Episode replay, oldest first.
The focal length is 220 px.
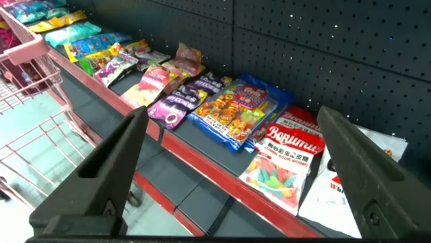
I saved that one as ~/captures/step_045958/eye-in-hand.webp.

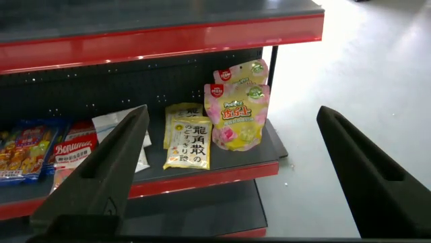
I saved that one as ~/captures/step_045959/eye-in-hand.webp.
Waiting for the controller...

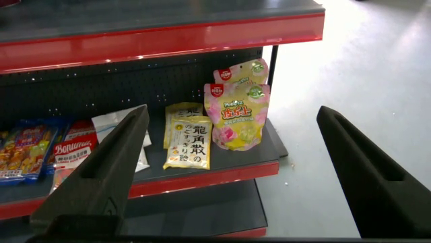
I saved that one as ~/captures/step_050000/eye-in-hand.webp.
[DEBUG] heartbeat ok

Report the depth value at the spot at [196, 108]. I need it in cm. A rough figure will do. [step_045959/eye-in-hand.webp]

78 centimeters

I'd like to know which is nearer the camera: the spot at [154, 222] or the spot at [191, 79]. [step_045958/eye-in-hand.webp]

the spot at [191, 79]

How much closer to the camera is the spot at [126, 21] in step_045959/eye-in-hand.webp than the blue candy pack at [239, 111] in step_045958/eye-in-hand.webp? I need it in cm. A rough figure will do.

23 centimeters

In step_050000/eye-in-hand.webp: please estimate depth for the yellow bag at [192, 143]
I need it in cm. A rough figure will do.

67 centimeters

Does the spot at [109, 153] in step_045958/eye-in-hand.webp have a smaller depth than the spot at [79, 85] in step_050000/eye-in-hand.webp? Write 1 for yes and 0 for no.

1

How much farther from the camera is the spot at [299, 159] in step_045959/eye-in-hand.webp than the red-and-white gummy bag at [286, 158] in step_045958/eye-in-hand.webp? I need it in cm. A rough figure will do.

80 centimeters

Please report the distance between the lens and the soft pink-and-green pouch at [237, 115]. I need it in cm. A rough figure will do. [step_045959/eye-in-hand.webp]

60 centimeters

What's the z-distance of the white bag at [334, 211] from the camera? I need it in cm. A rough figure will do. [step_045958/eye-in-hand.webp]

40 centimeters

